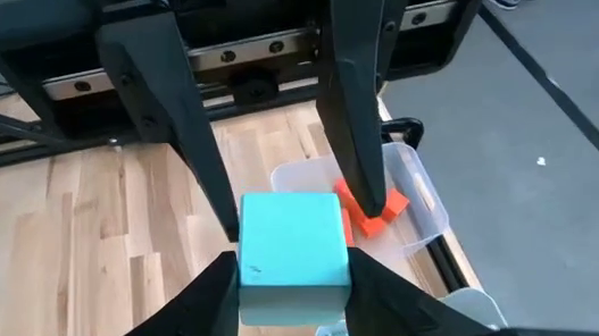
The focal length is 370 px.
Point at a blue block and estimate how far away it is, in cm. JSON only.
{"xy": [293, 258], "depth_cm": 10.0}
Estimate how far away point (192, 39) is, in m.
0.14
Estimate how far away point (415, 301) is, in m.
0.07
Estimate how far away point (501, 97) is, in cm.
182.5
